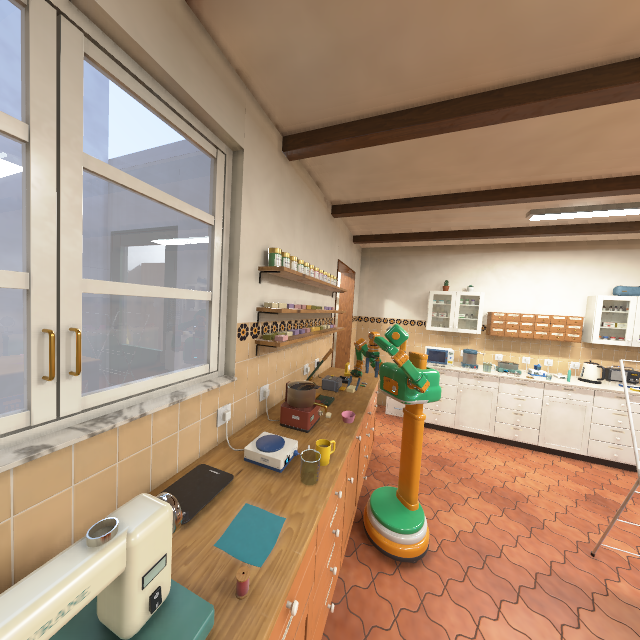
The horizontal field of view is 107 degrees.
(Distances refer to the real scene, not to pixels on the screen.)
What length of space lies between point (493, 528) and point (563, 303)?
2.784 meters

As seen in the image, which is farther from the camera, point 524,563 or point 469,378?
point 469,378

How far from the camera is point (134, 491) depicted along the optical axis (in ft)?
2.482

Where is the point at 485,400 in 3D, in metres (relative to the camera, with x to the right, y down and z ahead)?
(1.976, 0.961, 2.820)

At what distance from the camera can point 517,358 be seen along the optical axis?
313.4 cm

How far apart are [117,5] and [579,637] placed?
9.803 feet

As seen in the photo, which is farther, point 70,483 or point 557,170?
point 557,170

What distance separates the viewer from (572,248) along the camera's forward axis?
2.910 meters

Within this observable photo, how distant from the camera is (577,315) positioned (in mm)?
2912

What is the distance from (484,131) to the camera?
4.190 feet

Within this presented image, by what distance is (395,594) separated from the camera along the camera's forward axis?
125.7 centimetres

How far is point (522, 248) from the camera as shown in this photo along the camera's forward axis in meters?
3.083

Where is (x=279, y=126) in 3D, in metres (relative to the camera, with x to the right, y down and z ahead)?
(-0.228, -1.089, 1.329)

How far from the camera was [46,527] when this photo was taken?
22.42 inches

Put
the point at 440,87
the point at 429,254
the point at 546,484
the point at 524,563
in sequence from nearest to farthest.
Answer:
the point at 440,87
the point at 524,563
the point at 546,484
the point at 429,254

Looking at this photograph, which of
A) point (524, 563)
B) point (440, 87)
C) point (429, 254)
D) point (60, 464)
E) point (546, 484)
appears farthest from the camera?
point (429, 254)

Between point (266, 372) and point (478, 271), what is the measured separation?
10.700 ft

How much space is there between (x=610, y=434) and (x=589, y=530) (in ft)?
4.313

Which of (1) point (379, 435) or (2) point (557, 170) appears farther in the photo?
(1) point (379, 435)

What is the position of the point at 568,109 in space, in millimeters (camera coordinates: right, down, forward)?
(1068, -905, 1015)

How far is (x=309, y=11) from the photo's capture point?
803 mm

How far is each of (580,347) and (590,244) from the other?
1253 mm

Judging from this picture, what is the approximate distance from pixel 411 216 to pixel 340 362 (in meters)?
2.148
